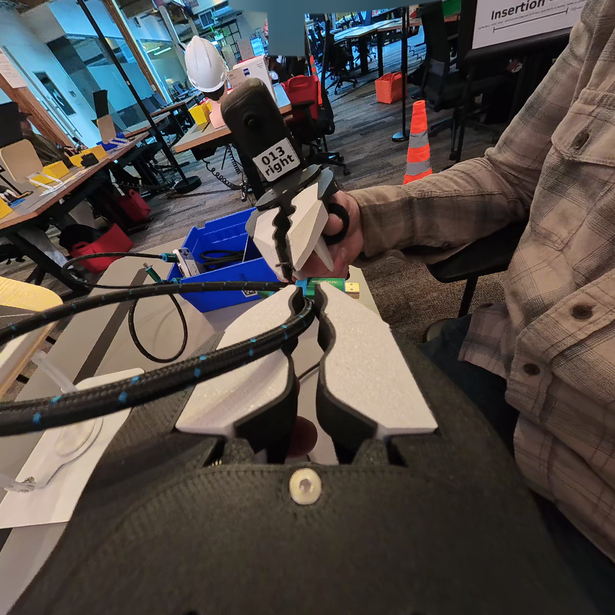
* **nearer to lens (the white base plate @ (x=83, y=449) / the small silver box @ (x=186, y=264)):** the white base plate
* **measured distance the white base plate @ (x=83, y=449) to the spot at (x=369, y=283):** 131.4 cm
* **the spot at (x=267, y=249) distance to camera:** 18.2 cm
